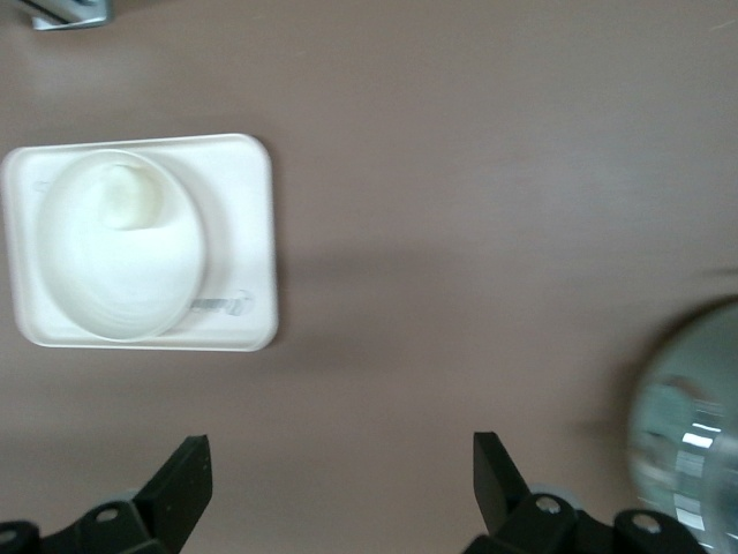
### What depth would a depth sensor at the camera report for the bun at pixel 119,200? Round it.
44 cm.

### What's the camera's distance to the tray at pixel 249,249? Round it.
45 cm.

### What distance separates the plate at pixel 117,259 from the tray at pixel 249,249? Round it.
15 cm.

